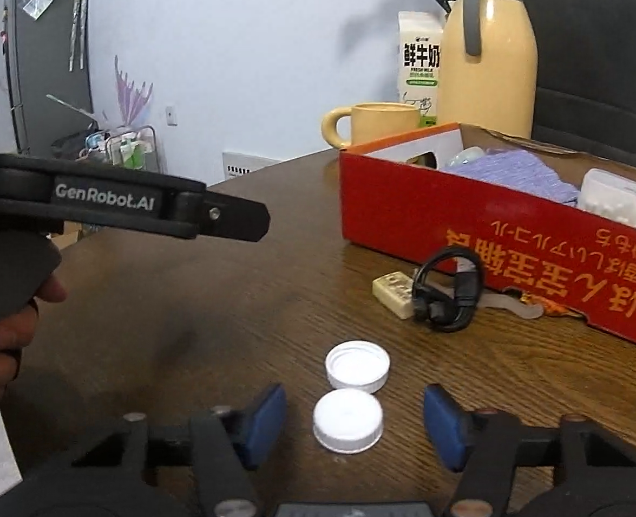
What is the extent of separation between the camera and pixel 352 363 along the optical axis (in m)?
0.186

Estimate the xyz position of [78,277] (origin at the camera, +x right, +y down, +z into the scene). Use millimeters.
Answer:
(-205, 12, 301)

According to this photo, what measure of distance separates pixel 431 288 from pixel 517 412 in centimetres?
8.3

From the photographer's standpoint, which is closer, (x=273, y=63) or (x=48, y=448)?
(x=48, y=448)

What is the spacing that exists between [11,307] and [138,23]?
192.1cm

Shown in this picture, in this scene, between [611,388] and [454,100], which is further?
[454,100]

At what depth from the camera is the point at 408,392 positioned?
0.178 m

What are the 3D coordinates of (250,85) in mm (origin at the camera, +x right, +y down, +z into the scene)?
(-215, -531, 1151)

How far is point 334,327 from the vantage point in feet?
0.744

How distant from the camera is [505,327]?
8.47 inches

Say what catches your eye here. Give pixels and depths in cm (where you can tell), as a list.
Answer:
- coiled black cable (450, 293)
- small cream block (395, 292): 23.2 cm
- red cardboard box (544, 253): 20.9 cm

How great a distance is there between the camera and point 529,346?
20.0 centimetres

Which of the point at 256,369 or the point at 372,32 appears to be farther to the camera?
the point at 372,32

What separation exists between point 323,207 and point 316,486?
0.957 feet

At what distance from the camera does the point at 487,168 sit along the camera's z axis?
12.93 inches

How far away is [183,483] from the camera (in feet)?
0.422

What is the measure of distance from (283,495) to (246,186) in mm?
383

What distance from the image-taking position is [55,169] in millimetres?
106
